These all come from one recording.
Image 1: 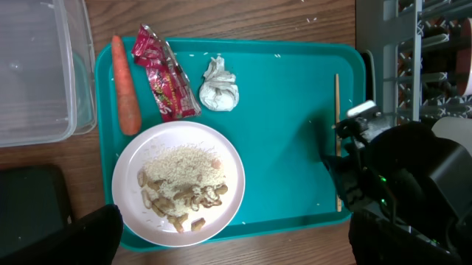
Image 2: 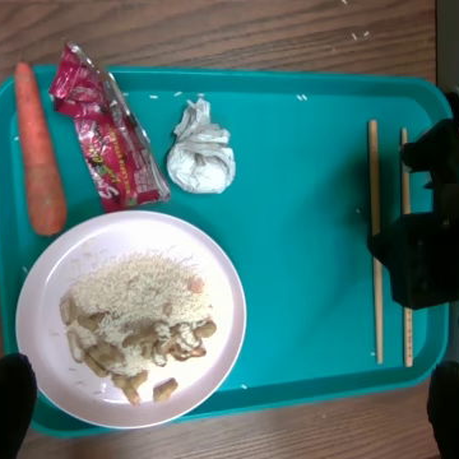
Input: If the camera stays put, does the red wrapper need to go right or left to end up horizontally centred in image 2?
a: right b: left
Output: a
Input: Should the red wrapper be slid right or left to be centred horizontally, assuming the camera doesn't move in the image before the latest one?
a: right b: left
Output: a
